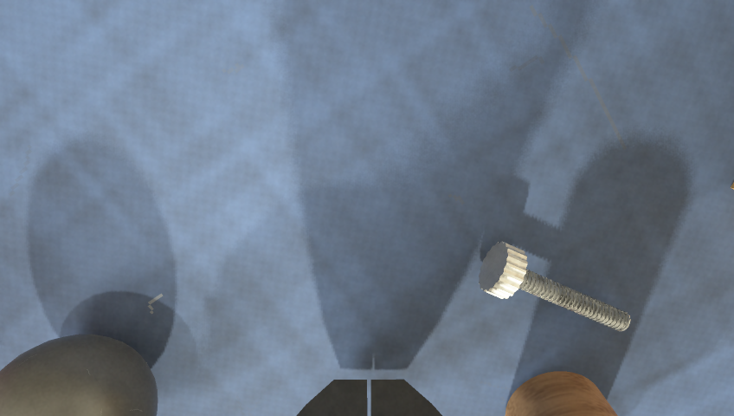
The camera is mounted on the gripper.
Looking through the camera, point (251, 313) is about 11 centimeters away.
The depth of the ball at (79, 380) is 9 centimeters.
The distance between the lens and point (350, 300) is 11 centimeters.
